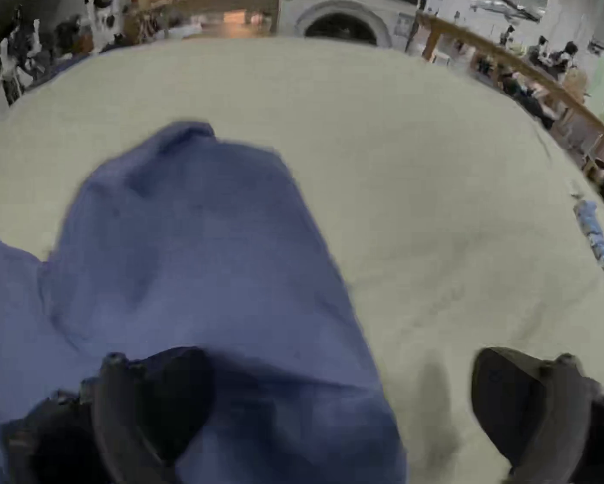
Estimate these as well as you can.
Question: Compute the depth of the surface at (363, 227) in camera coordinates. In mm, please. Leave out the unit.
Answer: 152

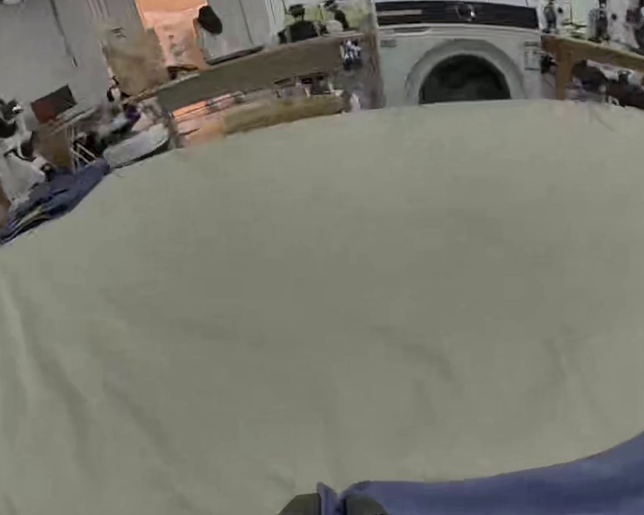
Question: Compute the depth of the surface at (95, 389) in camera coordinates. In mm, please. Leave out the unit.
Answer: 229

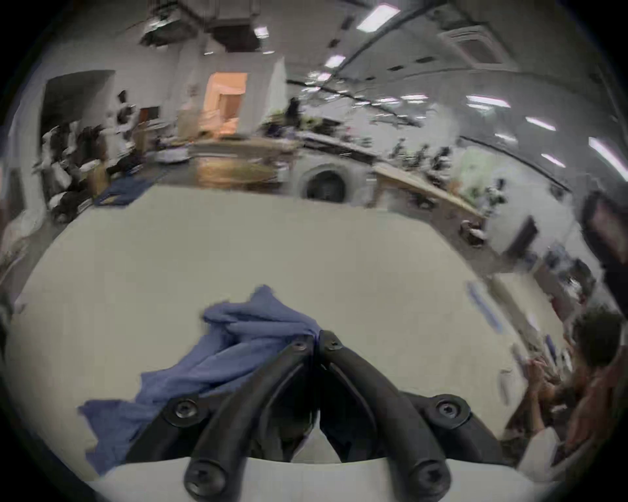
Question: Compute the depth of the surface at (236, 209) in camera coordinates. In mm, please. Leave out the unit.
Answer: 676

